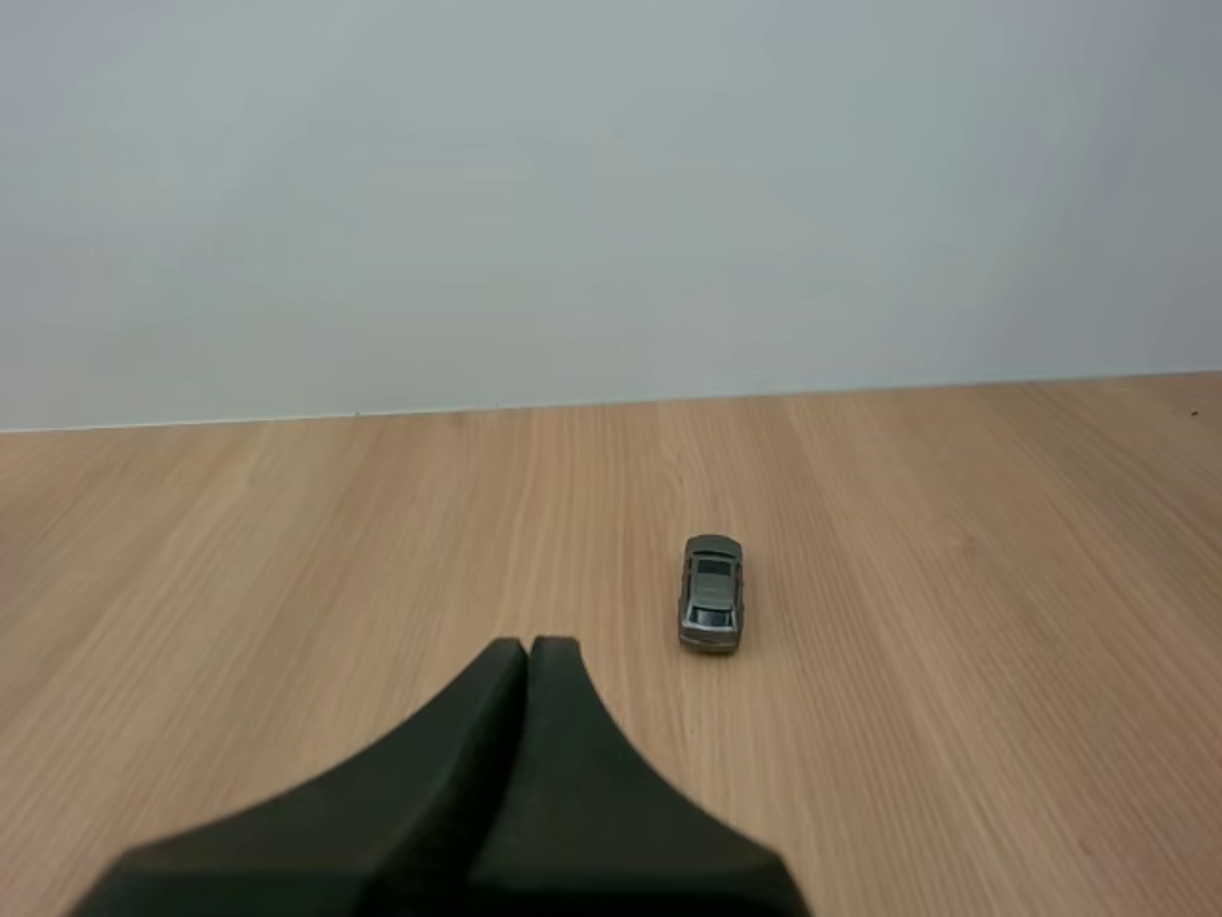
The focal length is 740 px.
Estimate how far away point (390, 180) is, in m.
0.416
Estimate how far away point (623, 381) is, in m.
0.480
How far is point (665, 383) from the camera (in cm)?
48.0
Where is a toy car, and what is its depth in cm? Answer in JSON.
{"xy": [711, 600], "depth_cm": 29.5}
